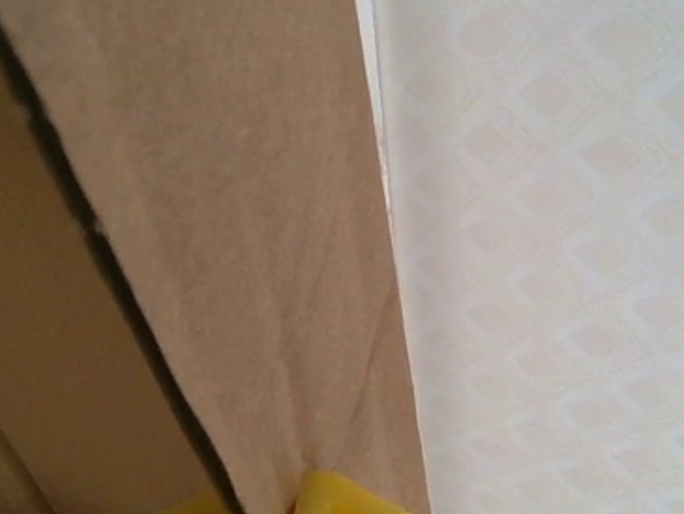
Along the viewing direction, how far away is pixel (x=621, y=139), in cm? Pixel (x=621, y=139) sits about 40.9 centimeters away.
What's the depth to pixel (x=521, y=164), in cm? Depth: 44.5 centimeters.
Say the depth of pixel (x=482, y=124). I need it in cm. Pixel (x=482, y=124) sits about 44.5 centimeters away.
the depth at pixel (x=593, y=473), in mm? That's 540 millimeters.
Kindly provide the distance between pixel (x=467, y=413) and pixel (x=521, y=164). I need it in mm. Roughly 218 millimeters.
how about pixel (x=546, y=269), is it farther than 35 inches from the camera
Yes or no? no
